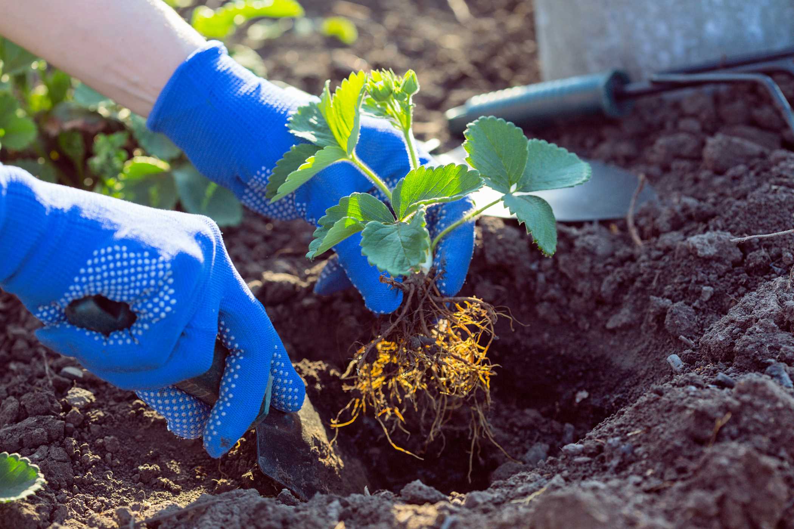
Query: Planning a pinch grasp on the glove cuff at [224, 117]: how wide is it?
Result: roughly 84 millimetres
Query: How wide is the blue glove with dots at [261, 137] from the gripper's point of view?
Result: roughly 85 millimetres
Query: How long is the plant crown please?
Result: roughly 162 millimetres
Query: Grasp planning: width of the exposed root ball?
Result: roughly 94 millimetres
